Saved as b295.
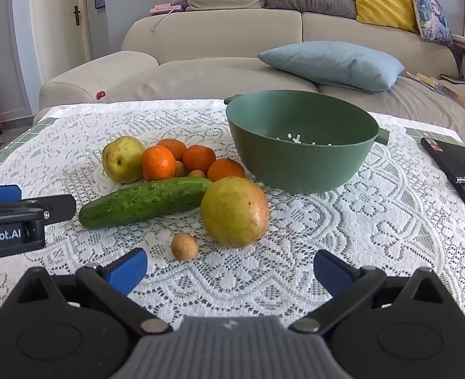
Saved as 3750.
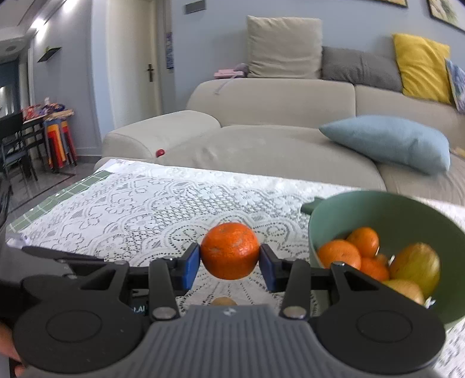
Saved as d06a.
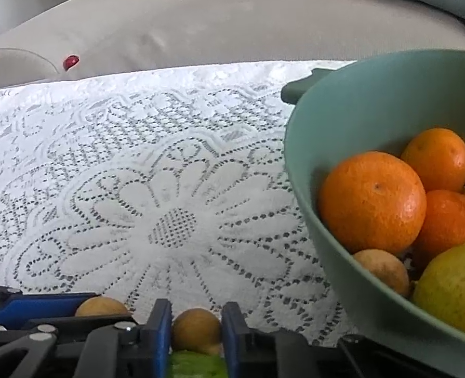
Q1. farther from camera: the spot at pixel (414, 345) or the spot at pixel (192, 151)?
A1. The spot at pixel (192, 151).

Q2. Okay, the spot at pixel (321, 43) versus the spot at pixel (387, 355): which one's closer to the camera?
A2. The spot at pixel (387, 355).

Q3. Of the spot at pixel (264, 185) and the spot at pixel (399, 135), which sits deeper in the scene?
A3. The spot at pixel (264, 185).

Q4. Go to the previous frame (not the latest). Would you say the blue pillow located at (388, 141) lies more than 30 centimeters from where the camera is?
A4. Yes.

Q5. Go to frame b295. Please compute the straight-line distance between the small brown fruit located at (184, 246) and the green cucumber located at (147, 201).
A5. 6.8 centimeters.

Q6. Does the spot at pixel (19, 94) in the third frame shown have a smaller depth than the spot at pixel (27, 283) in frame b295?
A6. No.

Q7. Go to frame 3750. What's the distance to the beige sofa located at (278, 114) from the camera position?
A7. 113.3 centimeters.

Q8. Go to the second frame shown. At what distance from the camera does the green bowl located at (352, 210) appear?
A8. 23.7 centimeters.

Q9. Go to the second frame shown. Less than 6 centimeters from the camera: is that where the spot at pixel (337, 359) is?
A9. Yes.

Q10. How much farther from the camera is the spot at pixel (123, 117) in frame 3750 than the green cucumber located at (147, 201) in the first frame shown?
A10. 206.4 centimeters.

